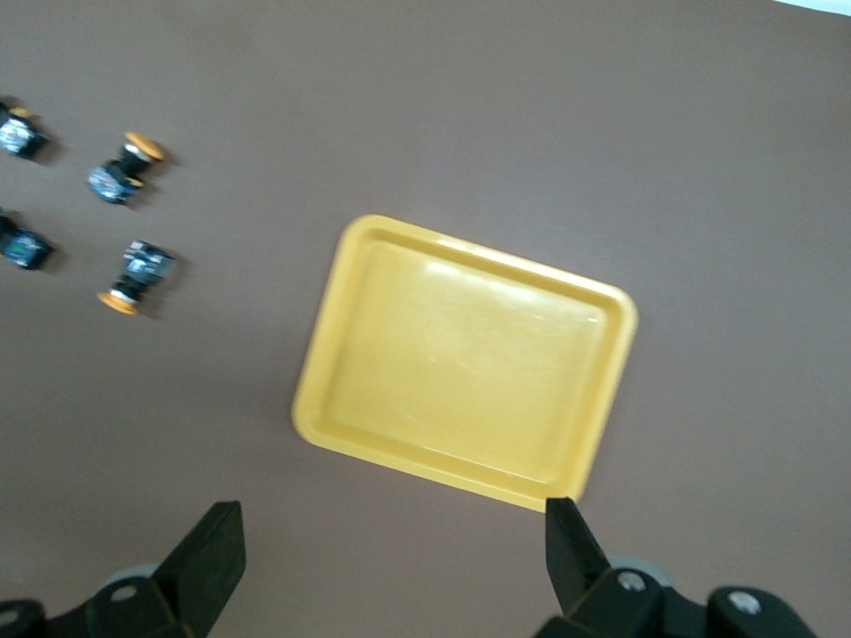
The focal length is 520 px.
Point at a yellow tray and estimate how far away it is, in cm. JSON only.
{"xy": [466, 364], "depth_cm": 58.8}
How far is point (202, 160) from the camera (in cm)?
58.3
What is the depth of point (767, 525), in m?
0.593
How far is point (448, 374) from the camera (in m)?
0.589
